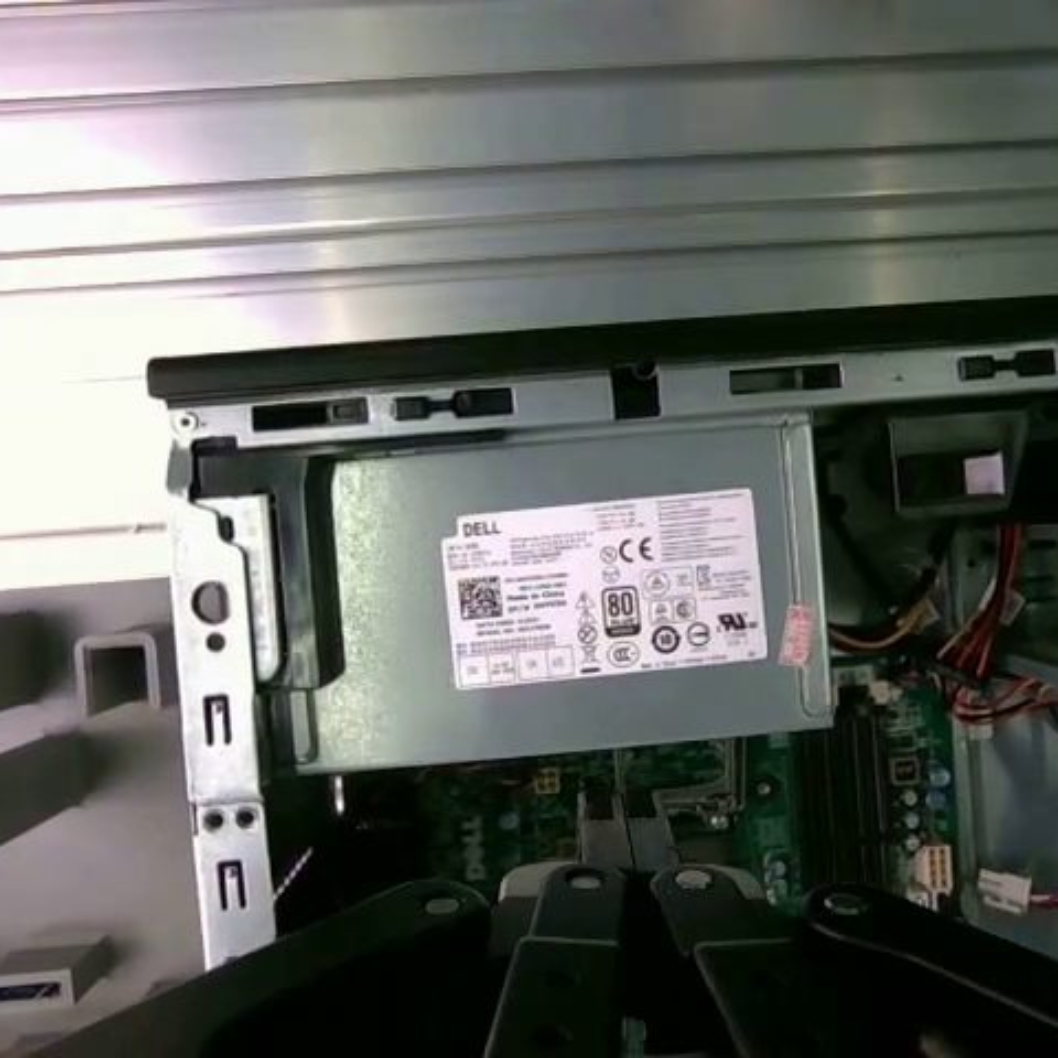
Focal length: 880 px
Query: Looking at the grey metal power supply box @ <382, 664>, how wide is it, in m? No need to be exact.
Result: 0.08 metres
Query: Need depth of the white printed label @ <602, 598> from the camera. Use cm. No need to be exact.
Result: 22 centimetres
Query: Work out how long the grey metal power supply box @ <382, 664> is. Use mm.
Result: 119 millimetres
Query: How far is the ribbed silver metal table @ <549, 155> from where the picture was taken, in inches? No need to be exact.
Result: 15 inches
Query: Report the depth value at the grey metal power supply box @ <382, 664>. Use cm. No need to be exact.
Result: 21 centimetres
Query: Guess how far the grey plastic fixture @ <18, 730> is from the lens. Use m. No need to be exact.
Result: 0.36 metres
